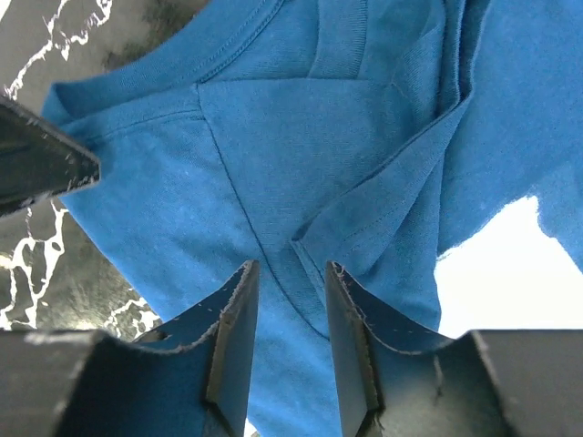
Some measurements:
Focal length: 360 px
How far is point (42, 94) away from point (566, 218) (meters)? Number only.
0.275
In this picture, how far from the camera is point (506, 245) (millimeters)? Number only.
180
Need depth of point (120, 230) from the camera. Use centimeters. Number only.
18.4
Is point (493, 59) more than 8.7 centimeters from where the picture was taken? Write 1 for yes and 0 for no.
1
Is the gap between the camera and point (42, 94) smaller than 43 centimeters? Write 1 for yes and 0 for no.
1
